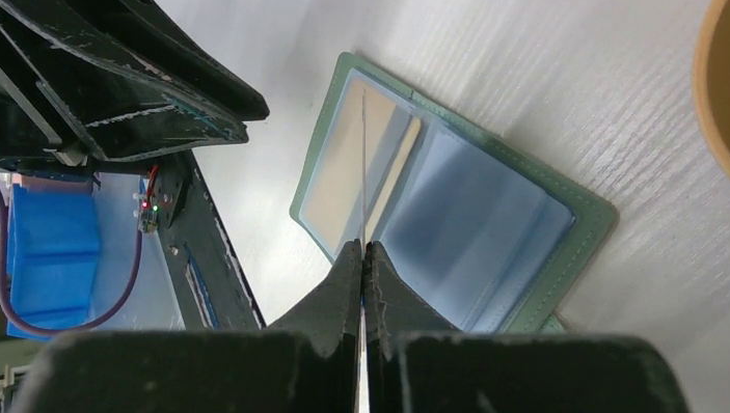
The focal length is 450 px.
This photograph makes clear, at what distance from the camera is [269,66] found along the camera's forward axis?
318 mm

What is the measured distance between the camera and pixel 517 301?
0.515 feet

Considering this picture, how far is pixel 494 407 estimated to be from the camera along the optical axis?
0.031m

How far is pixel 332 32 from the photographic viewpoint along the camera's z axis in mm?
260

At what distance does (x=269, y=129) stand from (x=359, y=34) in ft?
0.346

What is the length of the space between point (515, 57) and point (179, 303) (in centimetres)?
38.2

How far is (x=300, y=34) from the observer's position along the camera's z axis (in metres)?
0.286

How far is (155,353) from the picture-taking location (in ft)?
0.111

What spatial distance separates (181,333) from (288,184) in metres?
0.261

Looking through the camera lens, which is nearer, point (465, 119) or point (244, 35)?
point (465, 119)

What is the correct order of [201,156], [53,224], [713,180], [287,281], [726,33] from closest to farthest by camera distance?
1. [726,33]
2. [713,180]
3. [287,281]
4. [201,156]
5. [53,224]

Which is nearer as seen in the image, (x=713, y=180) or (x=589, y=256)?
(x=713, y=180)

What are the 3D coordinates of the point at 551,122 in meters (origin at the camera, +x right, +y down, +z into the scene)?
(0.066, -0.030, 0.157)

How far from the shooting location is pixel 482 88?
0.589 ft

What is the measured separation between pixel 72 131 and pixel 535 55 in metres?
0.220

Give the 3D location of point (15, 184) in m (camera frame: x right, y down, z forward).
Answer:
(-0.578, -0.037, 0.739)

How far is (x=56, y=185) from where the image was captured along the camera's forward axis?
2.543 feet

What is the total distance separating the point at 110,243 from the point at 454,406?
2.545 feet

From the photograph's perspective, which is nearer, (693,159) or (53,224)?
(693,159)

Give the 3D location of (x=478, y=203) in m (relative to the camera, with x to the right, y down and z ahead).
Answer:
(0.043, -0.001, 0.170)

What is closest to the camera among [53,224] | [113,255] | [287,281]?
[287,281]

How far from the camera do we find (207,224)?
1.288 feet

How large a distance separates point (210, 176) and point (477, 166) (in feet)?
0.941
